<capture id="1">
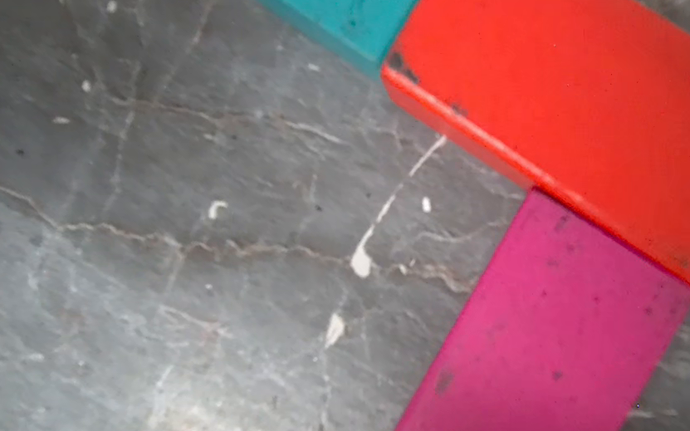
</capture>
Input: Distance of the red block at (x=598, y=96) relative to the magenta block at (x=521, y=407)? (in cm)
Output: From the magenta block at (x=521, y=407) to the red block at (x=598, y=96) it is 4.4 centimetres.
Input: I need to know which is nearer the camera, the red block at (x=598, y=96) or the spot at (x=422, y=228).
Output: Weighing the red block at (x=598, y=96) against the spot at (x=422, y=228) for camera distance, the nearer is the red block at (x=598, y=96).
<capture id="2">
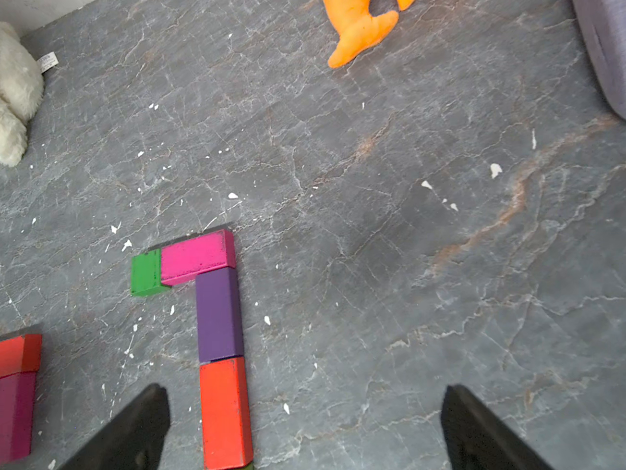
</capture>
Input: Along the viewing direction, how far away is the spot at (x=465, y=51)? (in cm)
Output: The camera's distance to the spot at (x=465, y=51) comes out to 25.5 centimetres.
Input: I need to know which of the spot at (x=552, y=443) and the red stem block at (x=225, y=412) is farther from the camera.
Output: Comparing the spot at (x=552, y=443) with the red stem block at (x=225, y=412), the object at greater depth is the red stem block at (x=225, y=412).
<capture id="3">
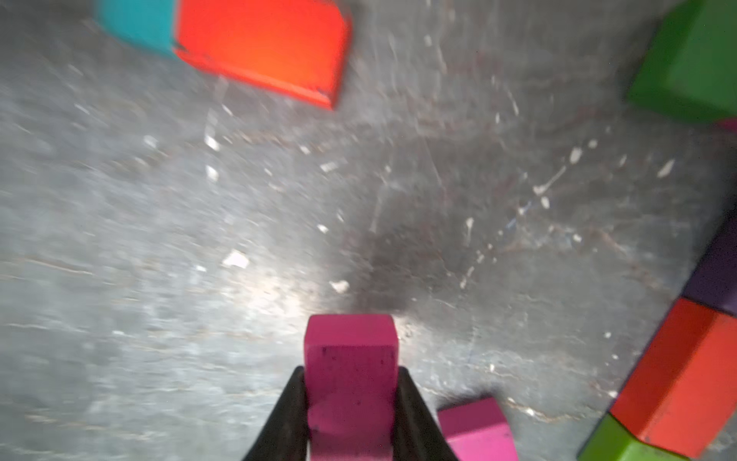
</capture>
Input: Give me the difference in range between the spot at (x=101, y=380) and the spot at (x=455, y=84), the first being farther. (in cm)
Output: Seen from the camera, the spot at (x=101, y=380) lies further off than the spot at (x=455, y=84) by about 4.5 centimetres.
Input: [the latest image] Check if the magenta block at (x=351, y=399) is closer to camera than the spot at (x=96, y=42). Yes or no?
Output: Yes.
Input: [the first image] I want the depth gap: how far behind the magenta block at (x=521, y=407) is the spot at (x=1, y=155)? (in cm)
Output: The distance from the camera to the spot at (x=1, y=155) minus the distance to the magenta block at (x=521, y=407) comes out to 4.2 centimetres.
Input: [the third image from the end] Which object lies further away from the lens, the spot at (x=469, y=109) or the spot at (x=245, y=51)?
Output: Between the spot at (x=245, y=51) and the spot at (x=469, y=109), the one that lies farther from the camera is the spot at (x=245, y=51).
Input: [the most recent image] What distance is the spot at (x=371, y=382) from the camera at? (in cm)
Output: Measured from the camera, the spot at (x=371, y=382) is 7.9 centimetres away.
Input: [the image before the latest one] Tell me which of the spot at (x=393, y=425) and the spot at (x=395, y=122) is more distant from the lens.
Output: Of the two, the spot at (x=393, y=425) and the spot at (x=395, y=122), the farther is the spot at (x=395, y=122).
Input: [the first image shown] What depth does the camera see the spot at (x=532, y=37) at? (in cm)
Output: Looking through the camera, the spot at (x=532, y=37) is about 8.0 centimetres away.
